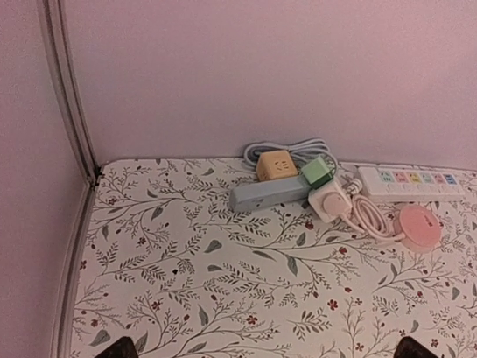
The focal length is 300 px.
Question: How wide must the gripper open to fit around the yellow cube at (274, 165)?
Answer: 0.067 m

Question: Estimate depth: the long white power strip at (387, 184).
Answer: 0.592 m

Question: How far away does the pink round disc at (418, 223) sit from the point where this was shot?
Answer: 0.535 m

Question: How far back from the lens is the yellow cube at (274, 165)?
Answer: 0.527 m

